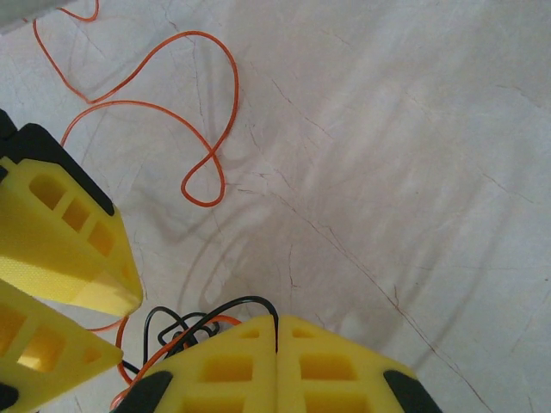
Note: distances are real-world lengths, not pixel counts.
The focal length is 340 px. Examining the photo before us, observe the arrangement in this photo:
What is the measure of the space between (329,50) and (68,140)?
0.559 ft

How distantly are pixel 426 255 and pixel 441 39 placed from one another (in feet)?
0.27

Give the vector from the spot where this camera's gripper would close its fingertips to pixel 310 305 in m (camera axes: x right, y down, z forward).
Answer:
(0.013, 0.002, 0.037)

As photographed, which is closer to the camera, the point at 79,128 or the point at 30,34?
the point at 79,128

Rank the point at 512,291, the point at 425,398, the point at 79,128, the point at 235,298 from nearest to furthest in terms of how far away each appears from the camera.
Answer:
1. the point at 425,398
2. the point at 512,291
3. the point at 235,298
4. the point at 79,128

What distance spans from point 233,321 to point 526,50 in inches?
5.78

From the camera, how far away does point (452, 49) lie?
12.6cm

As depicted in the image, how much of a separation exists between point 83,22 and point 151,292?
198mm

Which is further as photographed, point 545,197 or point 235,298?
point 235,298

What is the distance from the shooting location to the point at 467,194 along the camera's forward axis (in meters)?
0.12

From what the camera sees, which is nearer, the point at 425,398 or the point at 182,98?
the point at 425,398

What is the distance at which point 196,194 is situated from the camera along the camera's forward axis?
16.3cm

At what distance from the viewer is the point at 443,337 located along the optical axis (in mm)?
110

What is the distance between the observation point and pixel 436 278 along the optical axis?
0.373 ft

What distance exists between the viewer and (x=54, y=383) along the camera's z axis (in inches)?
3.37

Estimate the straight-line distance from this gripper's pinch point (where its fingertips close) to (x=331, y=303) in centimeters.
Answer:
4.0

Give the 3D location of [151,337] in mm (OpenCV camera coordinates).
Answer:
(-56, 61, 158)

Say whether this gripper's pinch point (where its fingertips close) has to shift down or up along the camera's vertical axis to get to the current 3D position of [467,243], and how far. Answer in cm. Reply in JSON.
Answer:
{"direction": "up", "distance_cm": 2.3}

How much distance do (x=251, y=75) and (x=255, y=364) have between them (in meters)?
0.14

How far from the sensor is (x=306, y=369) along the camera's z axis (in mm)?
71

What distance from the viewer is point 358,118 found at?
0.447 ft

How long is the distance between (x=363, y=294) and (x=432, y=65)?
0.09 metres

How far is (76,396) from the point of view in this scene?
170mm

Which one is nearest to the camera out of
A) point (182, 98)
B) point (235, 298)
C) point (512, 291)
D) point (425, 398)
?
point (425, 398)

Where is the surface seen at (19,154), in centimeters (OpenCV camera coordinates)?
(-7.3, -1.6, 9.8)

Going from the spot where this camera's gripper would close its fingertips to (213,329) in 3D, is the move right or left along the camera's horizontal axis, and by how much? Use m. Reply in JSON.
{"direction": "left", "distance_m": 0.026}

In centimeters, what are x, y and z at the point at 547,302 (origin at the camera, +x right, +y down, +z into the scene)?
(8.3, 2.8, 10.0)
